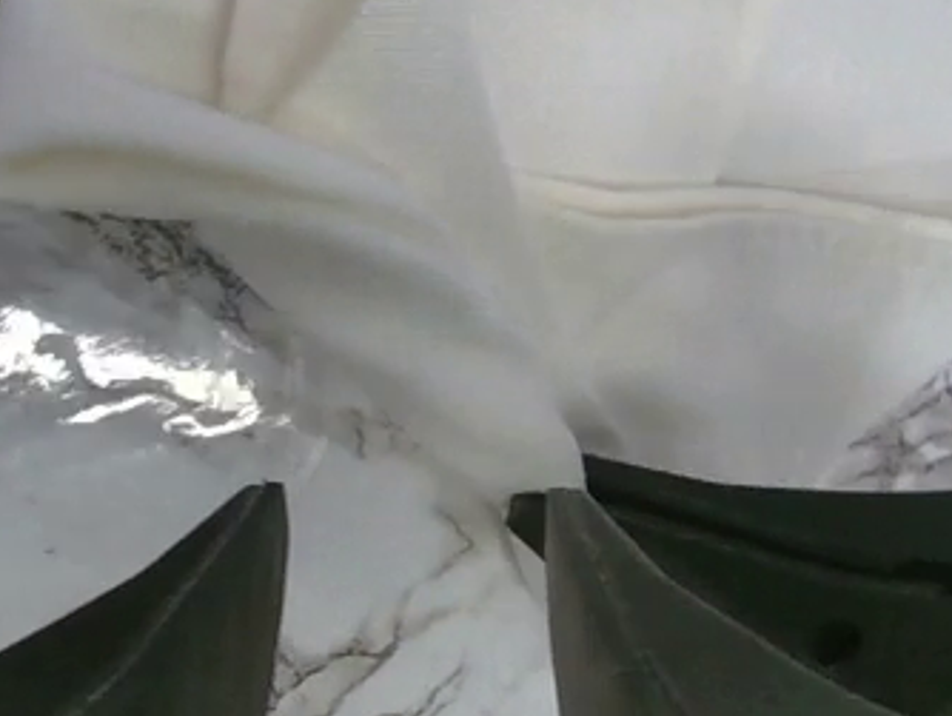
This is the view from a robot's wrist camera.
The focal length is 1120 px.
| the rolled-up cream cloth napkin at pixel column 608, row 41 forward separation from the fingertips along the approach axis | 0.097 m |
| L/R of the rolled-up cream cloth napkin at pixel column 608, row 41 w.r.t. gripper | Right |
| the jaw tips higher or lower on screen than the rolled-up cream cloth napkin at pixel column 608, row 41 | Lower |
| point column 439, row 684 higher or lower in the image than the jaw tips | Lower |
